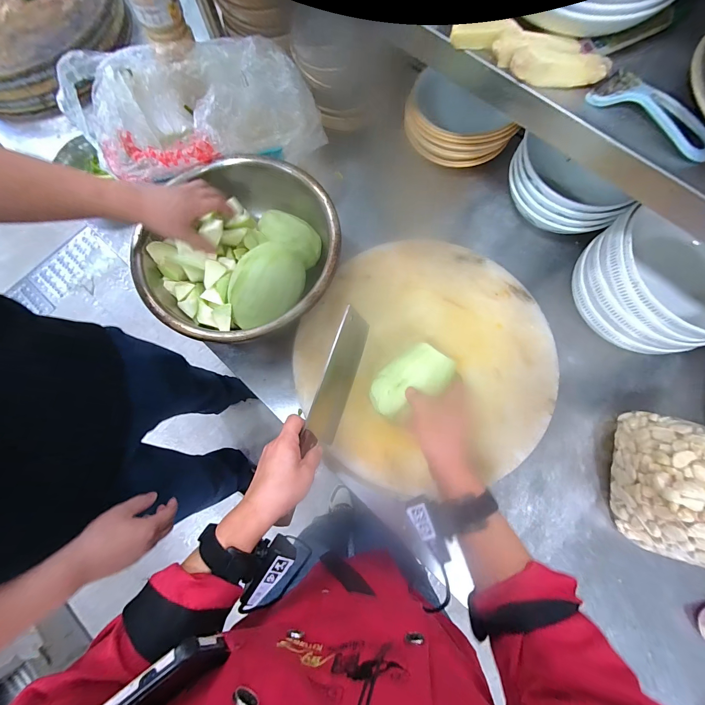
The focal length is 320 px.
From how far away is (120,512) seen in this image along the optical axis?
0.473 metres

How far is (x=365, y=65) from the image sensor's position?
0.651 m

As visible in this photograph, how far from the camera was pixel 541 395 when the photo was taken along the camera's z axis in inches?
20.07

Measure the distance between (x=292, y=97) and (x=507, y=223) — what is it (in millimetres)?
494

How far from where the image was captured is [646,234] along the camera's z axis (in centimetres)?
51.9

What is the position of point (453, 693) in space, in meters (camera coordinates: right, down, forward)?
(0.068, 0.230, 0.219)

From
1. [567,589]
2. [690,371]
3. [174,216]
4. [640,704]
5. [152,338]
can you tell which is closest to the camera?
[640,704]

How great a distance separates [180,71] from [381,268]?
59.5 cm

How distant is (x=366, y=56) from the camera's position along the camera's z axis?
642 mm

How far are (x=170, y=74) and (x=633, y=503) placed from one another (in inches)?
45.12

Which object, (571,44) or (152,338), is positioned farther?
(152,338)

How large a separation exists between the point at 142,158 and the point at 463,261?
0.600m

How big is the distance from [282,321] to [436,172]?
0.516 m

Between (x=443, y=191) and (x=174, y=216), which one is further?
(x=443, y=191)

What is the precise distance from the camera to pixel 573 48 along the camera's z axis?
0.363m

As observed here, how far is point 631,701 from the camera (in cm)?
24.6

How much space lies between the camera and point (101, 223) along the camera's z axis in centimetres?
71.2

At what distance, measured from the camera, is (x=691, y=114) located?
13.51 inches

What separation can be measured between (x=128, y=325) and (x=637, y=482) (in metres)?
1.880

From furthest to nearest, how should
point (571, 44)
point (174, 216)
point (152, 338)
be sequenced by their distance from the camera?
point (152, 338)
point (174, 216)
point (571, 44)

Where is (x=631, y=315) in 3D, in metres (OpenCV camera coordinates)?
(0.430, -0.058, 0.500)

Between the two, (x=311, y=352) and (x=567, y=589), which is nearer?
(x=567, y=589)

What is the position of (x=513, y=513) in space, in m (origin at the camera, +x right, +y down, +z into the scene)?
(0.273, 0.273, 0.549)
